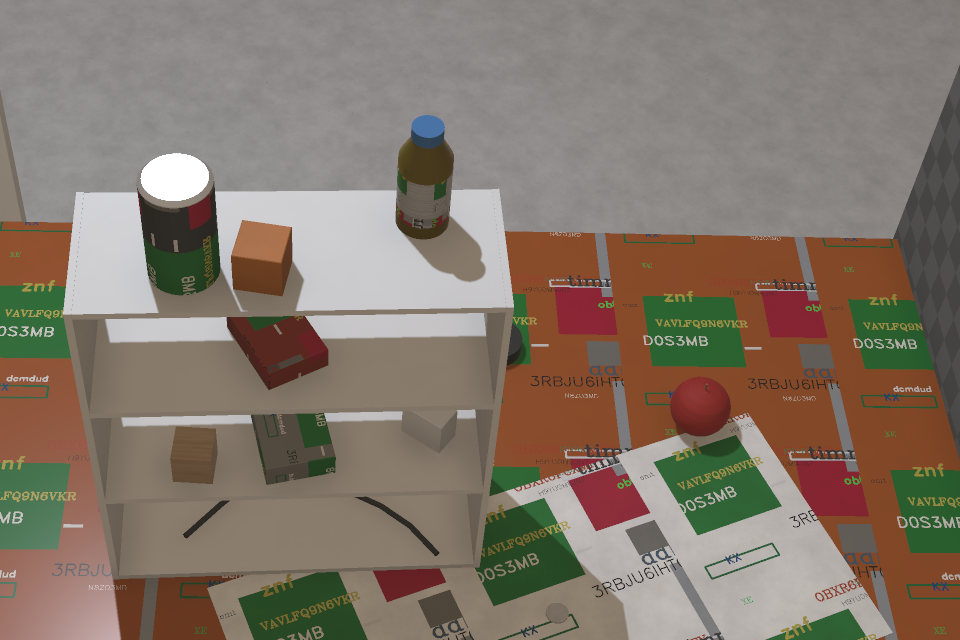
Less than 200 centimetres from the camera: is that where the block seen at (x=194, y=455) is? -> Yep.
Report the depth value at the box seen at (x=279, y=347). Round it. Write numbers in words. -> One hundred sixty centimetres.
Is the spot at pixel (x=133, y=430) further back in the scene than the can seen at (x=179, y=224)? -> Yep.
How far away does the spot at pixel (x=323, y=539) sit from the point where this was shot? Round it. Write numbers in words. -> One hundred eighty-four centimetres.
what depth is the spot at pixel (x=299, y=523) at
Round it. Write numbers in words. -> One hundred eighty-five centimetres.
